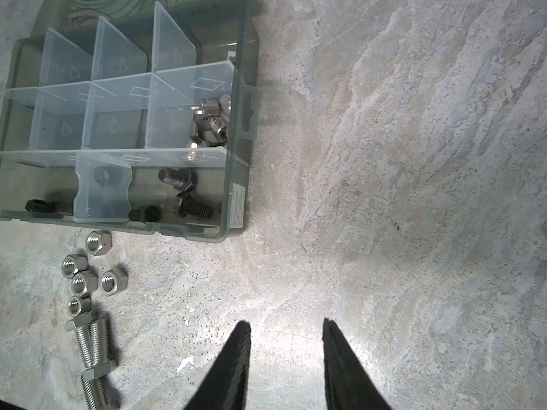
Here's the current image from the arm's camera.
Input: What is the distance between the point at x=523, y=315 and the point at x=349, y=216, measured point to point?
A) 13.3 centimeters
B) 62.2 centimeters
C) 28.8 centimeters
Output: A
Input: the depth at the point at x=109, y=262?
A) 27.4 centimeters
B) 58.1 centimeters
Output: A
Input: Quick one: the point at x=81, y=89 nearer the lens than the point at x=349, y=216?
A) No
B) Yes
Output: A
Input: In this picture, how far from the camera is the point at x=523, y=315?
A) 5.1 centimeters
B) 3.0 centimeters
C) 15.4 centimeters
D) 8.9 centimeters
Output: C
Input: How far does the camera sit from the point at x=400, y=373?
A) 33.9 centimeters
B) 17.4 centimeters
Output: B
